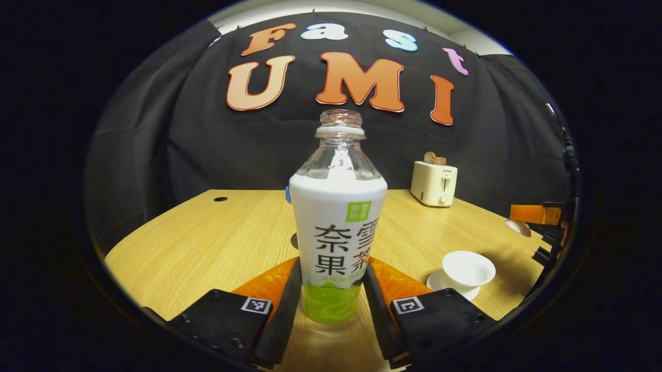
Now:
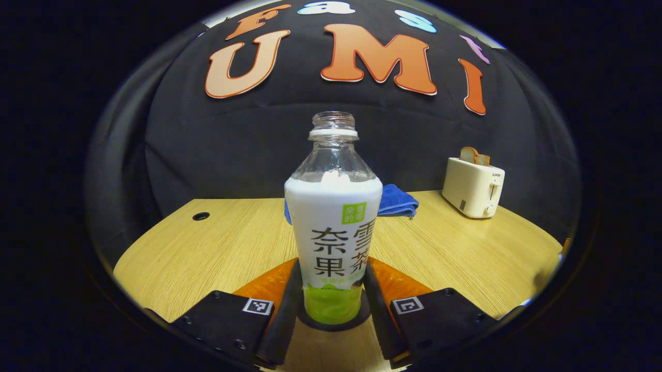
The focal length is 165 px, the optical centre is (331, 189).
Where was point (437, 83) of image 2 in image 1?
[405, 102]
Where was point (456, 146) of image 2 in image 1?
[421, 152]
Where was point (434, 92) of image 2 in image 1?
[402, 109]
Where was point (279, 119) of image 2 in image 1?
[284, 131]
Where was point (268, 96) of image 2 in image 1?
[277, 113]
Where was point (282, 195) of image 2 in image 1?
[285, 189]
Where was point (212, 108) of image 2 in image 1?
[232, 117]
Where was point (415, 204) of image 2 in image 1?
hidden
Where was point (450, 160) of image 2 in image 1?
[415, 163]
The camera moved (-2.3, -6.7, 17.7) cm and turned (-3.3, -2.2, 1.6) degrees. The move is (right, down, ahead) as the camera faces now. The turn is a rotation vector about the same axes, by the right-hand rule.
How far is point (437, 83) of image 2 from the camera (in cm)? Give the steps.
In image 1: (405, 102)
Lens distortion: too large to triangulate
Depth by eye ≈ 36.5 cm
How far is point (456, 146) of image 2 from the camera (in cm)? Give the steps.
In image 1: (421, 152)
Lens distortion: too large to triangulate
Depth by eye ≈ 48.9 cm
